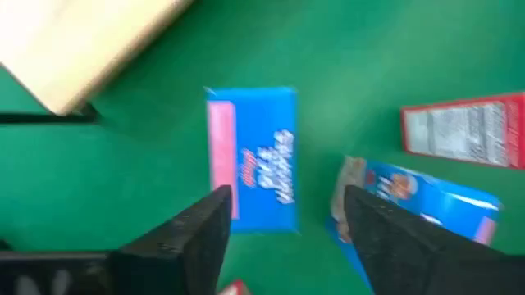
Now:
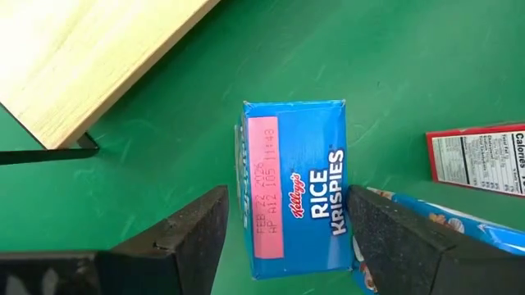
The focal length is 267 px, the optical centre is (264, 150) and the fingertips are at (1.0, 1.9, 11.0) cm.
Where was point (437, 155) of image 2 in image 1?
[408, 127]
